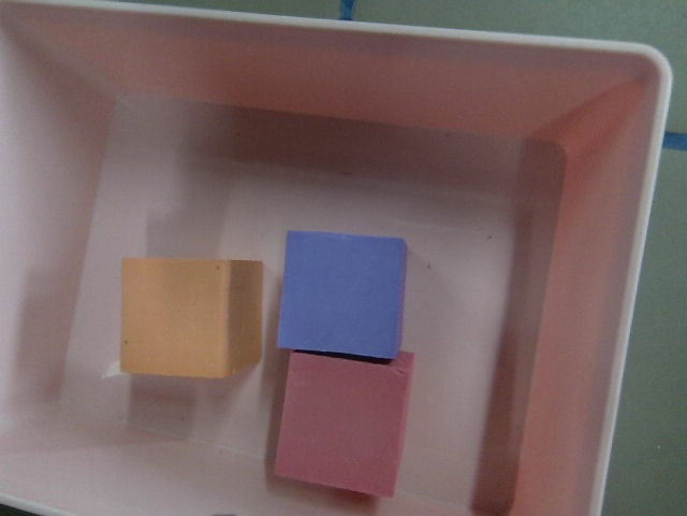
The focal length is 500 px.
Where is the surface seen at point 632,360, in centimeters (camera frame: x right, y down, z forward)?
(16.5, 6.0, 28.3)

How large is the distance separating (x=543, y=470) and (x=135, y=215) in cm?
29.1

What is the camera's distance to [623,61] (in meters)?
0.203

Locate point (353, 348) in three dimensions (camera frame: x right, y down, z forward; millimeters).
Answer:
(4, 46, 245)

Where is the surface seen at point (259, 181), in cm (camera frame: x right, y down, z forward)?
(-5.6, -4.9, 32.5)

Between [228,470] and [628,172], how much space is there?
264mm

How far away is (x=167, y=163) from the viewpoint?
33.6 centimetres

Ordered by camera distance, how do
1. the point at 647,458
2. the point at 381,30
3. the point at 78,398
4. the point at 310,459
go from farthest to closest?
the point at 78,398 → the point at 647,458 → the point at 310,459 → the point at 381,30

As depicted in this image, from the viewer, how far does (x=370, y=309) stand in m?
0.246

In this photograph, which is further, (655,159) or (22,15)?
(22,15)

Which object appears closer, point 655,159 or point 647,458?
point 655,159

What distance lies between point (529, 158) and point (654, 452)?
181 millimetres

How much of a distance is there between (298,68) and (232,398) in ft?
0.671

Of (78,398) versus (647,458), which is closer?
(647,458)

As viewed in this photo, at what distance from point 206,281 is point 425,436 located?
0.158 metres

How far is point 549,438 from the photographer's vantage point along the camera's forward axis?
9.78 inches

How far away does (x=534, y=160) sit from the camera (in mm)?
297

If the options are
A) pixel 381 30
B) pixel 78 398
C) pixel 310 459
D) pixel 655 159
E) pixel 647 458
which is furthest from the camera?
pixel 78 398

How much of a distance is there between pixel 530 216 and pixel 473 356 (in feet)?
0.295

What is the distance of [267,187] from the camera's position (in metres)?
0.324

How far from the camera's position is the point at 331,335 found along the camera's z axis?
0.248 meters

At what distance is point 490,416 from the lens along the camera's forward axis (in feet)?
0.959

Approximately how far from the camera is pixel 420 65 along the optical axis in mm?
236
